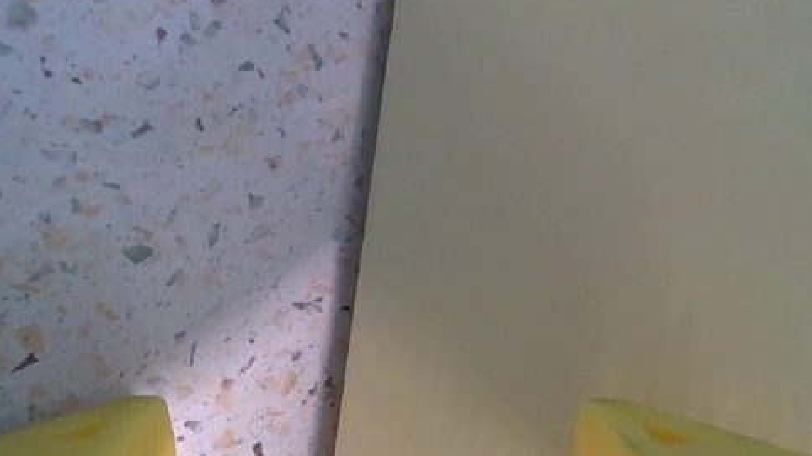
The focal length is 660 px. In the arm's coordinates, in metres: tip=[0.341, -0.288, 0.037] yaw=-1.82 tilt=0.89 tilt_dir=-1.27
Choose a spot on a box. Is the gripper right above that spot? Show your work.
Box: at (637, 192)
Spot straight below the gripper: (261, 386)
Gap right in the picture ≈ 0.029 m
Gap up in the picture ≈ 0.034 m
Picture right, in the arm's axes = (cos(yaw), sin(yaw)) = (cos(-1.82), sin(-1.82)) = (-0.247, -0.969)
Picture up, in the arm's axes = (-sin(yaw), cos(yaw)) = (0.969, -0.247)
Move = gap right * picture right + gap up * picture up = 0.029 * (-0.247, -0.969) + 0.034 * (0.969, -0.247) = (0.026, -0.036) m
Target = tip + move = (0.341, -0.288) + (0.026, -0.036) = (0.367, -0.324) m
Distance to move = sqrt(0.026^2 + (-0.036)^2) = 0.044 m
Lined up (within 0.02 m)? 0.044 >= 0.02, so no
